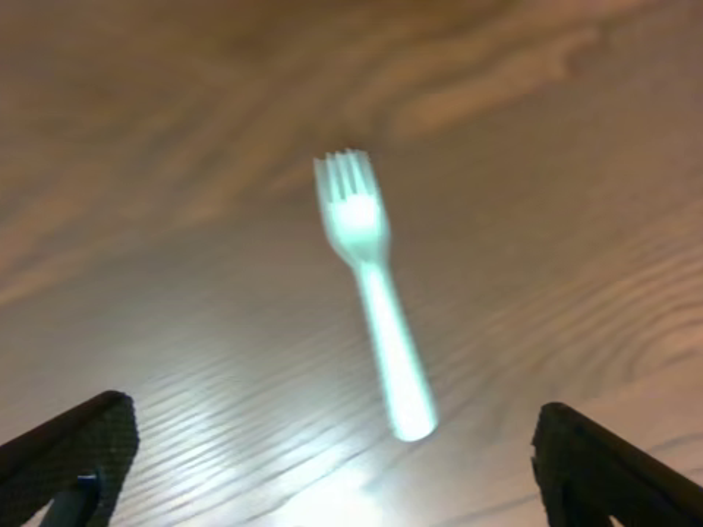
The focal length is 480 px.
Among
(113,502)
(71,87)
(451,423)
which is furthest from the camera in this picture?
(451,423)

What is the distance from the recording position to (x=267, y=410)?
0.256 meters

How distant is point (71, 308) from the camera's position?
0.755ft

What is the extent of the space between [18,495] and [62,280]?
0.192m

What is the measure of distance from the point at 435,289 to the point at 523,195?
0.067 meters

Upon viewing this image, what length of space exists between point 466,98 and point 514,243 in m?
0.080

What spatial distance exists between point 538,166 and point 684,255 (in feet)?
0.343

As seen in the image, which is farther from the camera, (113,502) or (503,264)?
(503,264)

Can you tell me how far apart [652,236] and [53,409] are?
33.6cm

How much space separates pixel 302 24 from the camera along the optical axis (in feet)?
0.725

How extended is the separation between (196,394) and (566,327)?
0.207 metres

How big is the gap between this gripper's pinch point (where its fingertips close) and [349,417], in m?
0.177

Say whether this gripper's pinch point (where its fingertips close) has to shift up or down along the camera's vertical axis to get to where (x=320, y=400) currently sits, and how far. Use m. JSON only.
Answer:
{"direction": "down", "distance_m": 0.040}

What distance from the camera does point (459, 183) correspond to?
0.812 feet

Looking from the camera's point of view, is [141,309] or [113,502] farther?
[141,309]

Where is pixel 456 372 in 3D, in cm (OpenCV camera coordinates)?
(5.8, 6.1, 26.8)

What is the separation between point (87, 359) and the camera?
9.30 inches

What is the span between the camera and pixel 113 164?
0.220 m

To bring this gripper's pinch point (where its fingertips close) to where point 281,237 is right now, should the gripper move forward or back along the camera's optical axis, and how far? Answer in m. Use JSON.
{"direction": "forward", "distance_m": 0.144}

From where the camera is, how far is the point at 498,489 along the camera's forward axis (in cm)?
28.7

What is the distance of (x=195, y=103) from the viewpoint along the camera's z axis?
0.724ft

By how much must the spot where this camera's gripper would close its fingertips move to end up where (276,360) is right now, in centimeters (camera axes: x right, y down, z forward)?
(-3.6, 1.7, 15.6)

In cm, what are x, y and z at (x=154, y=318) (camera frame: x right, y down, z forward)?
(-10.0, 2.8, 23.7)

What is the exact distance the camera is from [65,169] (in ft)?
0.713

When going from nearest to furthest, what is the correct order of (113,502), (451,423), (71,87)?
1. (113,502)
2. (71,87)
3. (451,423)

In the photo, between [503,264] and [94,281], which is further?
[503,264]

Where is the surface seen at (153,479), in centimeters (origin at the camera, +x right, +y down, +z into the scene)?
(-10.8, 11.8, 25.4)
